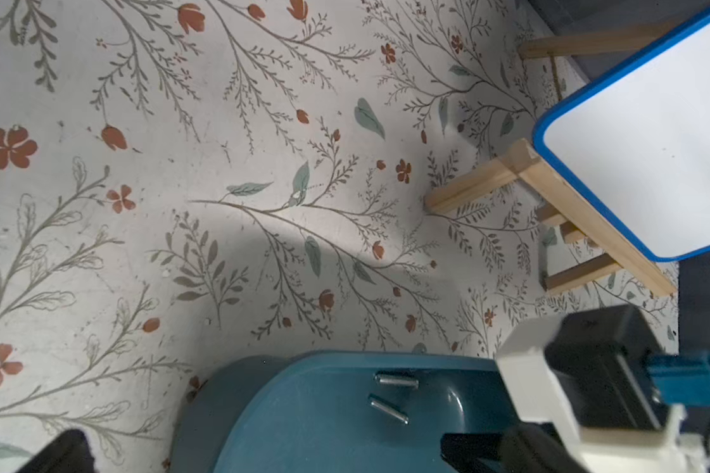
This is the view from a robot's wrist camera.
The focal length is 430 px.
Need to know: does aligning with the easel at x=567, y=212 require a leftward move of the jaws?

no

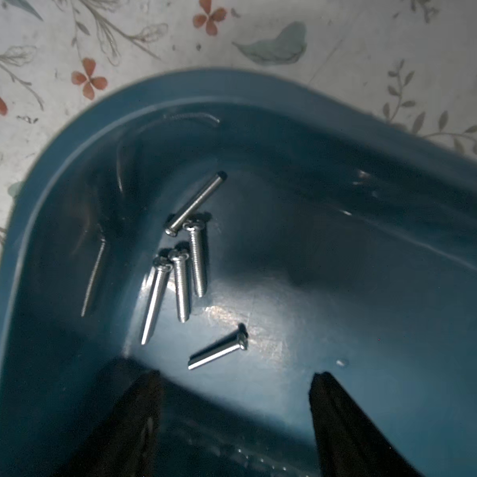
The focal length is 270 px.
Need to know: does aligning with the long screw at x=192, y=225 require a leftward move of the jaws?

yes

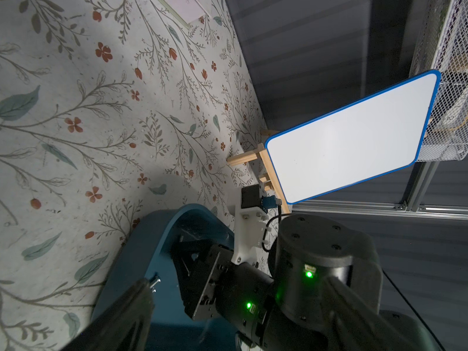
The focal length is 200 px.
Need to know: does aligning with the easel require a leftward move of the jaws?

no

